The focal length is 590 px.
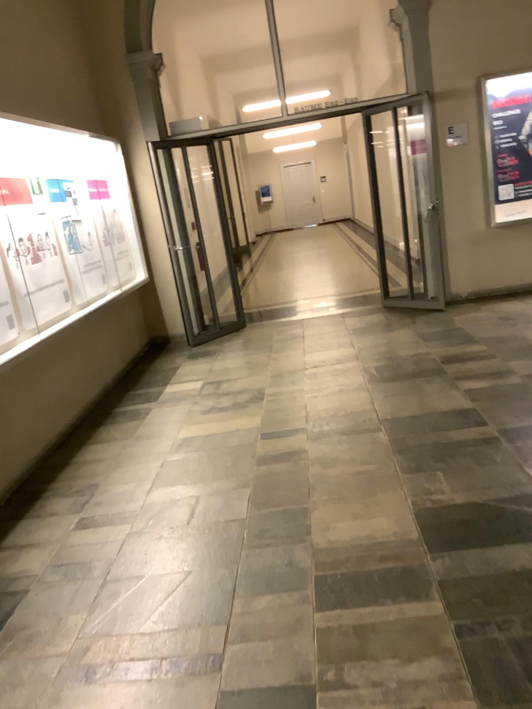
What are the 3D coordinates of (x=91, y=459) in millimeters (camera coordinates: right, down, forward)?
(-1111, 725, 3805)

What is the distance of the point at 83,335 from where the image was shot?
4.71m

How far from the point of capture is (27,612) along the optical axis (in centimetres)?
239

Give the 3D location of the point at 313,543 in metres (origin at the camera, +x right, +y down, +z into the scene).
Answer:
(0.21, 0.84, 2.54)

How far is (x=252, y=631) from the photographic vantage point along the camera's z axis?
2080 mm

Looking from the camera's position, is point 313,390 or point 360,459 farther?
point 313,390

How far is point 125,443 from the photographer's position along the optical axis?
13.1 feet

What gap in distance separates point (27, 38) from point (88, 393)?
270 centimetres

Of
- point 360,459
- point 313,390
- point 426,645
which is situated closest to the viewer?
point 426,645

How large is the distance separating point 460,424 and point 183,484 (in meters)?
1.62

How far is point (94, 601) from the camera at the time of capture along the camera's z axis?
7.84 ft

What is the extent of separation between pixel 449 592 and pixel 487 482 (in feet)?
2.63

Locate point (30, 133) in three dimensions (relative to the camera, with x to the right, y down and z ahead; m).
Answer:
(-1.71, -1.56, 4.32)

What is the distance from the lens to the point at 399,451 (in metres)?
3.22

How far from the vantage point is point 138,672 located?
1973 millimetres

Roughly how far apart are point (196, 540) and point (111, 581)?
1.35 feet

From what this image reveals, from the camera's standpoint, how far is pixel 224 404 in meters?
4.39

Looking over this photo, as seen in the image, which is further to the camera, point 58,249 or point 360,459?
point 58,249

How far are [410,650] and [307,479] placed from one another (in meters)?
1.26

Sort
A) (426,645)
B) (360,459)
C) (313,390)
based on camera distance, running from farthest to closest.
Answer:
1. (313,390)
2. (360,459)
3. (426,645)

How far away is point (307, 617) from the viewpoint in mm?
2104

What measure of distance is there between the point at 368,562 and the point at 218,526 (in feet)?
2.52
